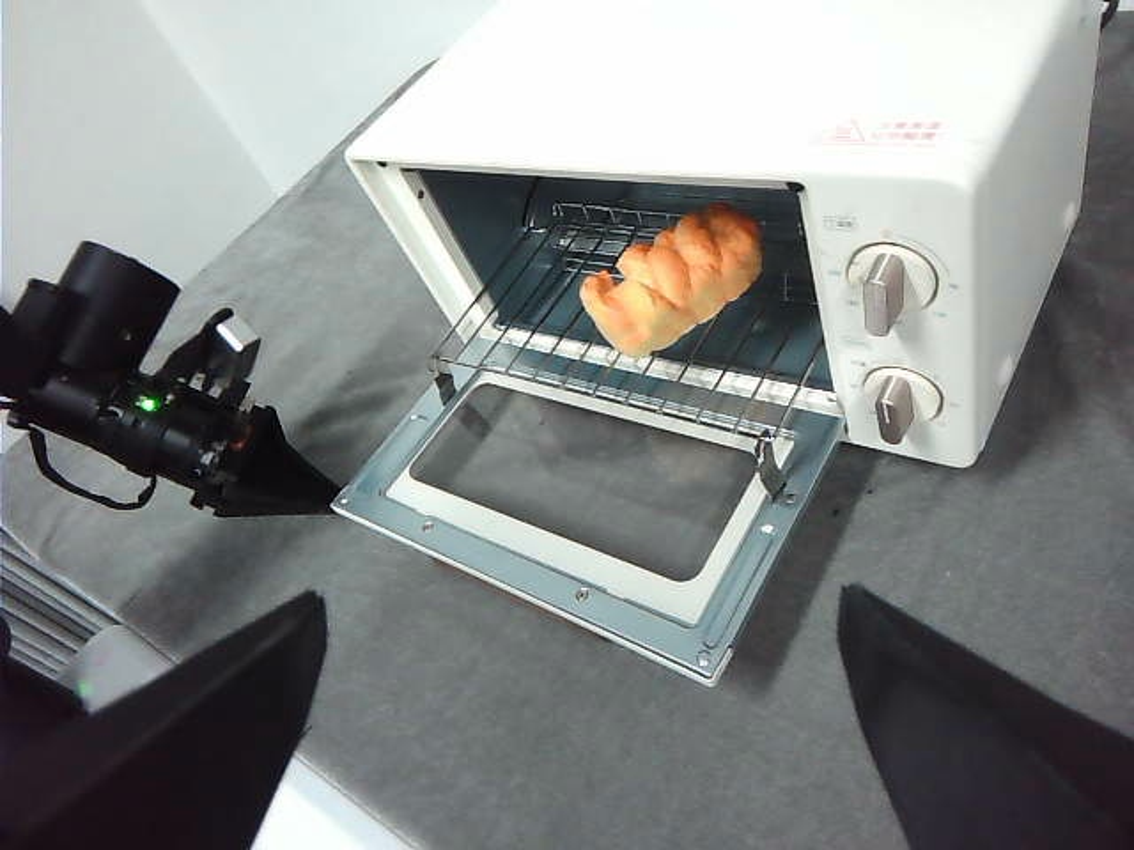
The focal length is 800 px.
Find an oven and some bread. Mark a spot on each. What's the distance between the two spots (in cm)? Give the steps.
Oven: pixel (624, 491), depth ≈ 50.8 cm
Bread: pixel (699, 266), depth ≈ 43.9 cm
Offset across the image ≈ 13.5 cm
Depth offset = 50.8 − 43.9 = 6.9 cm
Distance = √(offset across the image² + depth offset²) = √(13.5² + 6.9²) = 15.2 cm
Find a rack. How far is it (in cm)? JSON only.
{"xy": [746, 367], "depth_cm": 50.5}
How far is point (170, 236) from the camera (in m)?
1.501
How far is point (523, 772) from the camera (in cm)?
41.1
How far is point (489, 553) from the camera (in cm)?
46.5
